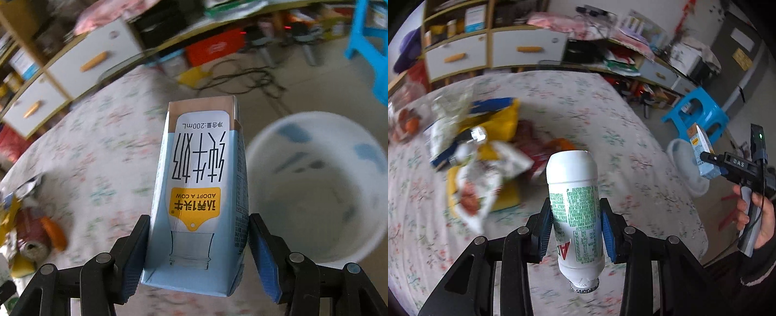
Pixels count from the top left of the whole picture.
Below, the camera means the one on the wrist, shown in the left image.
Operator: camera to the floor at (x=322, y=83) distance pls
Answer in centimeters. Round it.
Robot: 54
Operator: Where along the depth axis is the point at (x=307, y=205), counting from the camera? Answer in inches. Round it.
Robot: 11
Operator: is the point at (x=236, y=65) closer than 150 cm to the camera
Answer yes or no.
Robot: Yes.
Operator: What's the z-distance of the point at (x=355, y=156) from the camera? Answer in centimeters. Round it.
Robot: 19
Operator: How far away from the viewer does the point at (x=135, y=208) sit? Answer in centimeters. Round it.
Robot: 21
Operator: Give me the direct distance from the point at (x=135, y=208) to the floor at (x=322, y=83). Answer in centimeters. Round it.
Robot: 73
